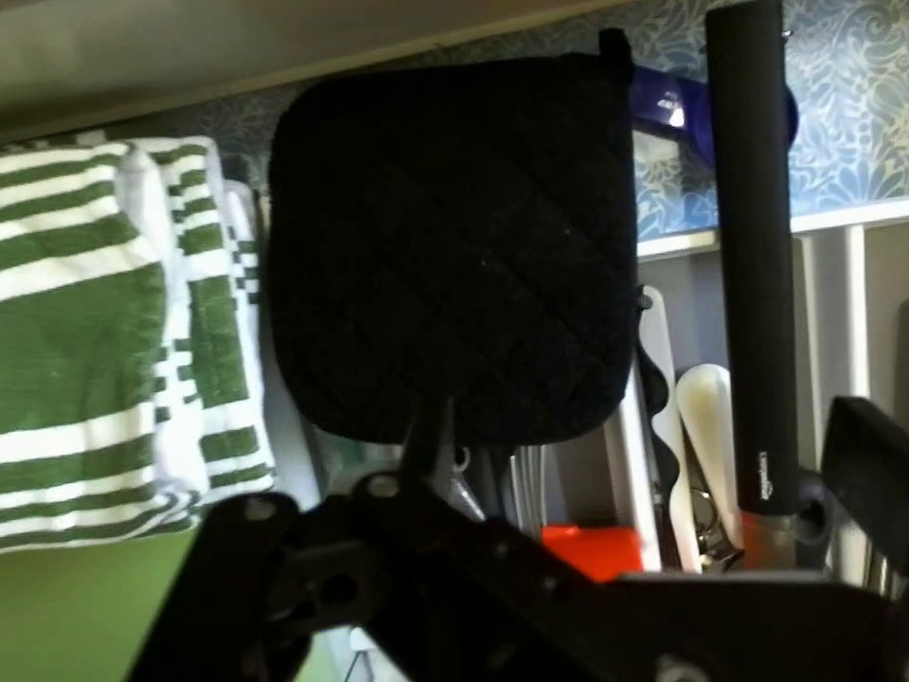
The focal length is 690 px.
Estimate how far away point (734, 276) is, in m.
0.29
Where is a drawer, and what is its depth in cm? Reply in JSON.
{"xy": [890, 113], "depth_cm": 31.9}
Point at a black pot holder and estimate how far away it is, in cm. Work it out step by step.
Location: (454, 247)
Endpoints: (444, 66), (459, 442)
Span in pixels = √((459 − 444)² + (442 − 66)²) = 376 px
Real span ≈ 16.7 cm
Depth = focal length × real span ÷ span in pixels = 690 × 16.7 ÷ 376 = 30.6 cm
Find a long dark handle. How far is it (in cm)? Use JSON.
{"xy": [753, 256], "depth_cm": 28.5}
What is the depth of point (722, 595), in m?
0.09
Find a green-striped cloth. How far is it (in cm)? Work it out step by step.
Location: (19, 359)
Endpoints: (55, 146), (86, 546)
Span in pixels = √((86 − 55)² + (546 − 146)²) = 401 px
Real span ≈ 15.8 cm
Depth = focal length × real span ÷ span in pixels = 690 × 15.8 ÷ 401 = 27.2 cm
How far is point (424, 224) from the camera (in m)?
0.30
